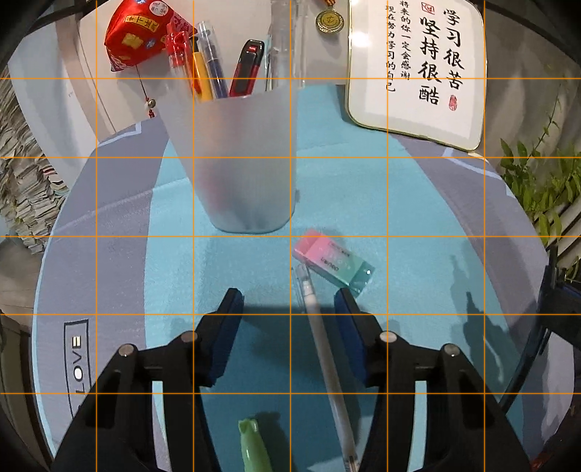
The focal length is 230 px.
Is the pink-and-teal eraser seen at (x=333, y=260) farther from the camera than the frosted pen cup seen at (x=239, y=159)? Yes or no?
yes
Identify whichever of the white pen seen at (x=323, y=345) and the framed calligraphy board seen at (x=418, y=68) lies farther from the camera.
the framed calligraphy board
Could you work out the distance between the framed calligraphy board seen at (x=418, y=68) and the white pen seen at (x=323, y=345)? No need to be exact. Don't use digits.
two hundred eighty-five millimetres
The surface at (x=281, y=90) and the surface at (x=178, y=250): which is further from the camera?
the surface at (x=178, y=250)
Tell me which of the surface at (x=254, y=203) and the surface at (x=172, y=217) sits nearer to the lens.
the surface at (x=254, y=203)
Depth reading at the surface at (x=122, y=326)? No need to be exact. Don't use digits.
one hundred eleven millimetres
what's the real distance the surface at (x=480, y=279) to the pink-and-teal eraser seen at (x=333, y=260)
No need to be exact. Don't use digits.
one hundred twenty-four millimetres
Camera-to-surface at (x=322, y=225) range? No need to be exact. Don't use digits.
one hundred fifty-three millimetres
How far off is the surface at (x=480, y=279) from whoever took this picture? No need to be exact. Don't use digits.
one hundred twenty-four millimetres
